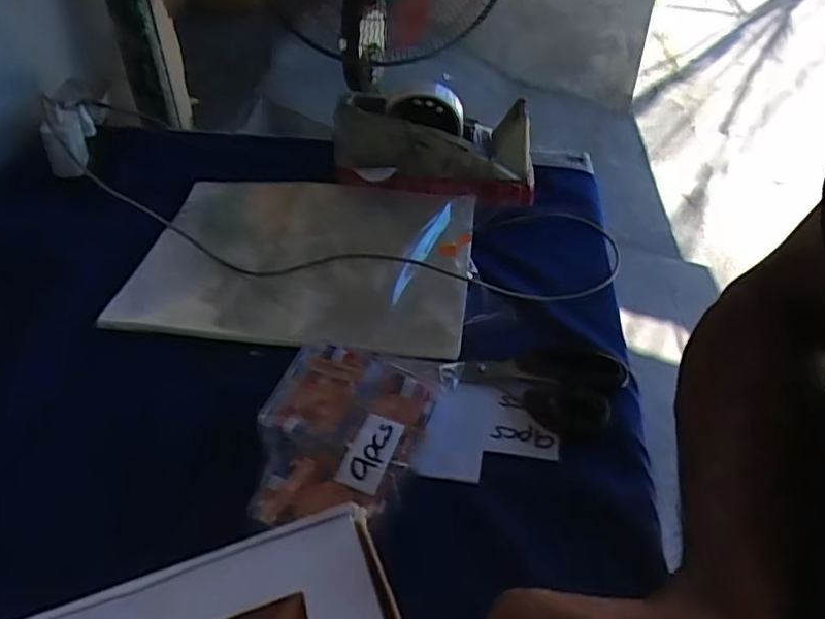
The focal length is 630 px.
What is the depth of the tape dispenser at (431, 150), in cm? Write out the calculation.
Edges: (334, 145), (530, 153)
Real span ≈ 20.9 cm
Apparent span = sqrt((530 - 334)^2 + (153 - 145)^2) = 196 px
Distance from the camera = focal length * real span / apparent span = 630 * 20.9 / 196 = 67.2 cm
